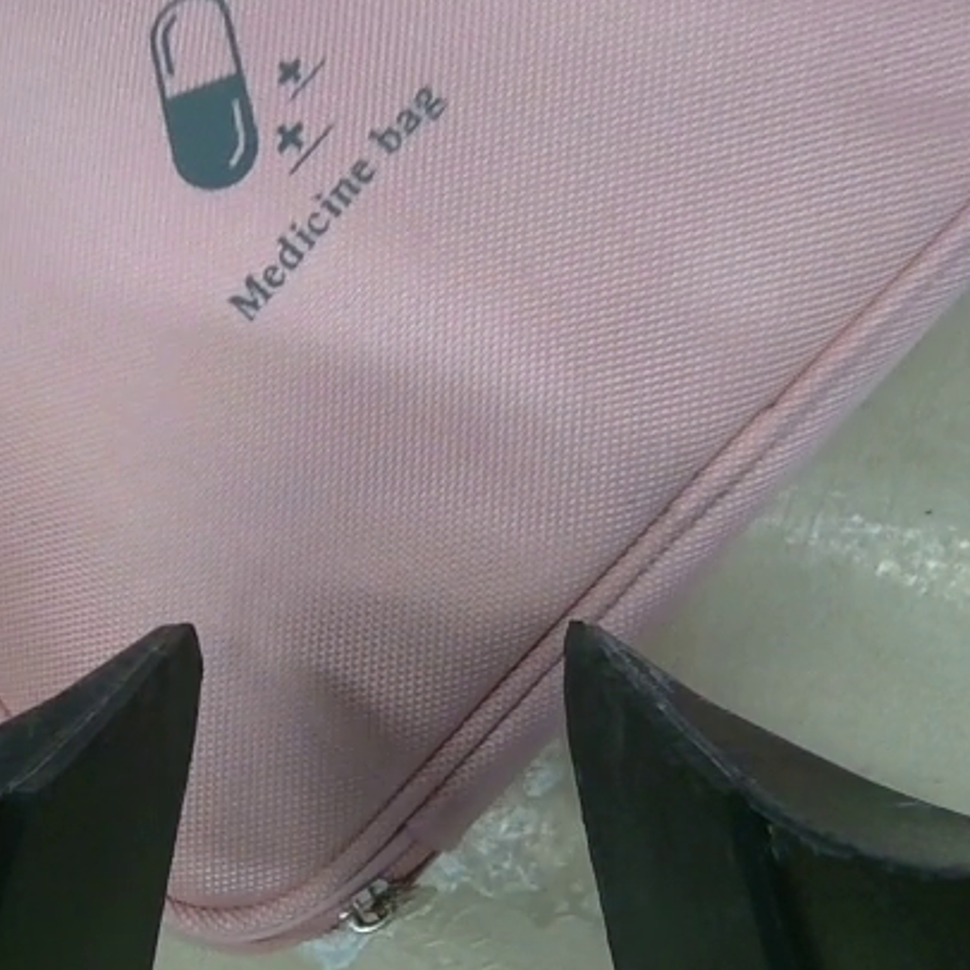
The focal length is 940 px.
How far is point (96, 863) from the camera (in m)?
0.10
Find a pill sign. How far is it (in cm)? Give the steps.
Pixel: (201, 77)
Edges: (161, 99), (243, 82)
Size in pixels = √((243 - 161)² + (99 - 82)²) = 84 px
Actual size ≈ 1.6 cm
Depth = focal length · actual size / size in pixels = 940 · 1.6 / 84 = 17.9 cm
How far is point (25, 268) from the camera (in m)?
0.18
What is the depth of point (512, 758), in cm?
16.5
